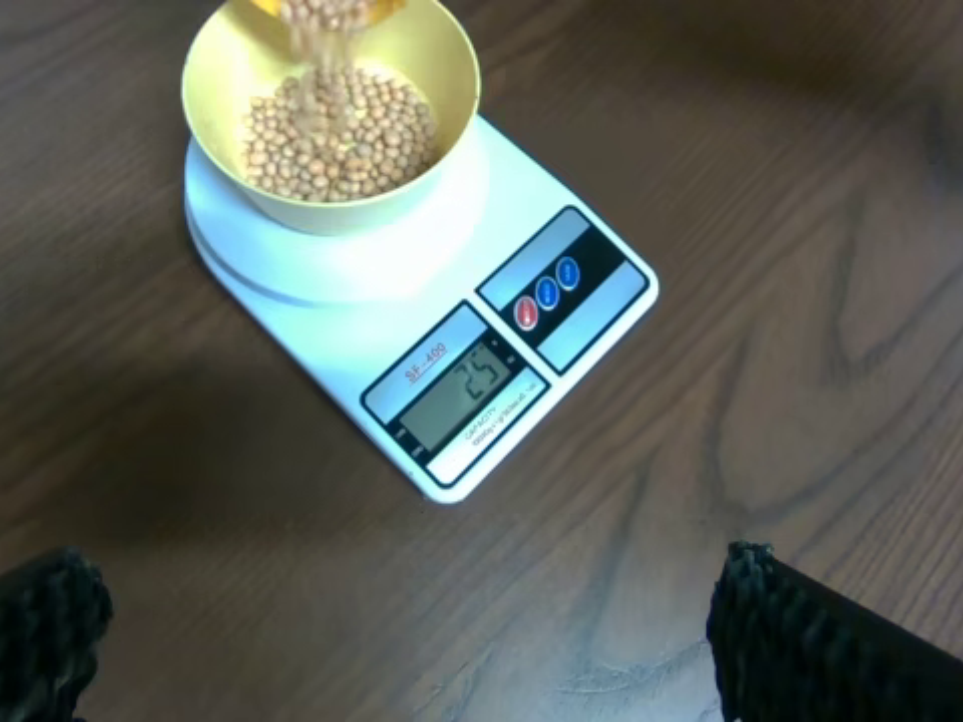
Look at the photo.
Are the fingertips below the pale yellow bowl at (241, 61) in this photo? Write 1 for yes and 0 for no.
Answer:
1.
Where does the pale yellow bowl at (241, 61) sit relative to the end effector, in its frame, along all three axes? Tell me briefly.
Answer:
76 millimetres to the left, 66 millimetres up and 246 millimetres forward.
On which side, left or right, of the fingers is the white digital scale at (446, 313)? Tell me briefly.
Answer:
I'd say right.
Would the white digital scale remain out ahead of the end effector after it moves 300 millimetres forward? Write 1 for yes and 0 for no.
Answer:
0
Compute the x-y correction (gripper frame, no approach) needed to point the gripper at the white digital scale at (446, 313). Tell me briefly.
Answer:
Move 15 millimetres to the right and 38 millimetres down.
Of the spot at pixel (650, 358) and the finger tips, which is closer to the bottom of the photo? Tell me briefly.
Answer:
The finger tips are nearer the bottom of the photo than the spot at pixel (650, 358).
